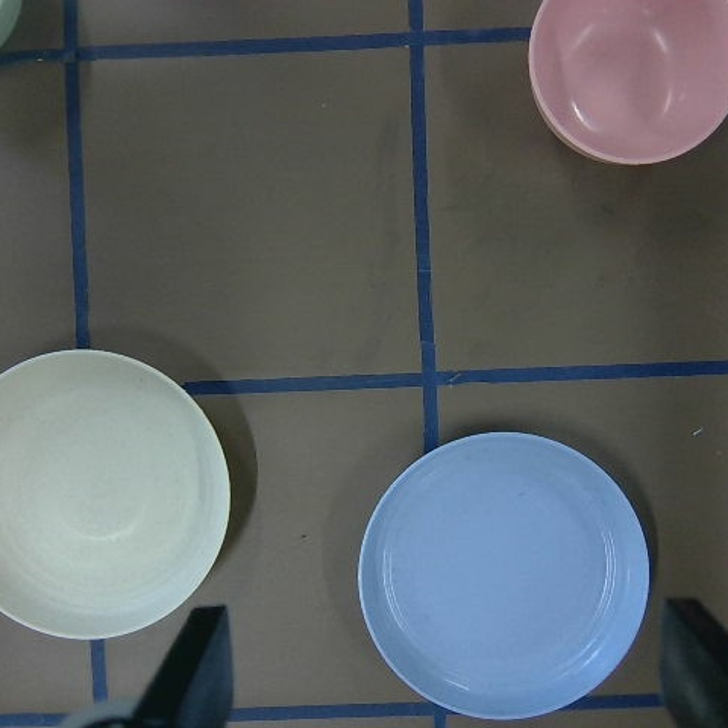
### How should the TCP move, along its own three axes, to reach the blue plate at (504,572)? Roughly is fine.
7 centimetres right / 13 centimetres down / 33 centimetres forward

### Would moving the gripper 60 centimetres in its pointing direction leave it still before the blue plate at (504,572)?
no

